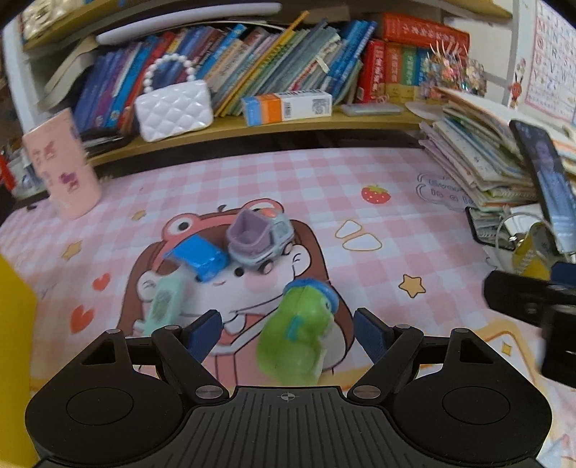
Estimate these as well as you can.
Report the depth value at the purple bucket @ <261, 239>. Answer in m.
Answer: Around 0.219m.
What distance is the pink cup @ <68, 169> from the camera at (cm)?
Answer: 27.8cm or so.
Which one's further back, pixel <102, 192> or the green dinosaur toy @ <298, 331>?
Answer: That would be pixel <102, 192>.
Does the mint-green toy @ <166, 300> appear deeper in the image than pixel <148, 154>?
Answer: No.
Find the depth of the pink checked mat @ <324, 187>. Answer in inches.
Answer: Looks like 13.3in.
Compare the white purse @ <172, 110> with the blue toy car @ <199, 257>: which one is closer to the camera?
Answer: I'd say the blue toy car.
